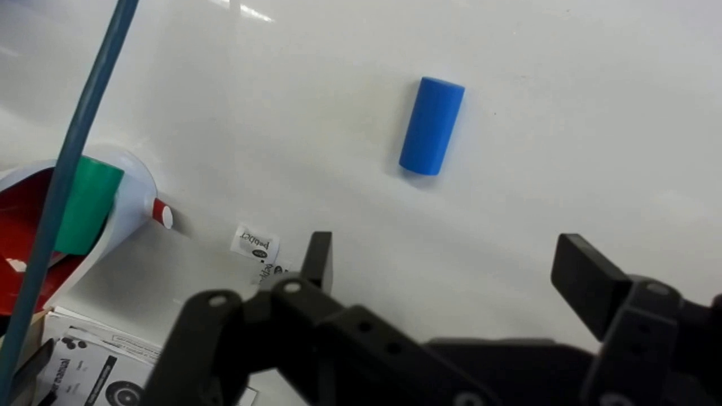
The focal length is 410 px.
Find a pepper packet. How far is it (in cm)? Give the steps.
Position in the image: (254, 245)
Opposite edges: (234, 236), (277, 252)
Apparent size = √((277 - 234)² + (252 - 236)²) = 46 px
Real size ≈ 3.8 cm
Depth = focal length · real size / apparent size = 410 · 3.8 / 46 = 33.9 cm
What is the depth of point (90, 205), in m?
0.280
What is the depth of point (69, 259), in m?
0.296
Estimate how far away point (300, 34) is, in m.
0.282
